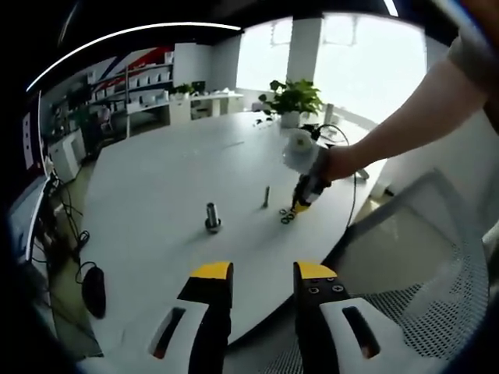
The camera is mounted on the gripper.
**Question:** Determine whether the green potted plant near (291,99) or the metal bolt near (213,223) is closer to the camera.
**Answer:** the metal bolt

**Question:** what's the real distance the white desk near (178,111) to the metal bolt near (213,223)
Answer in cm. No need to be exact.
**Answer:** 294 centimetres

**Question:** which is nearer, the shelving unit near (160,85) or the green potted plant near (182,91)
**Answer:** the green potted plant

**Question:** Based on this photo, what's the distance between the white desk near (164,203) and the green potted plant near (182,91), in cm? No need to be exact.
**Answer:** 336 centimetres

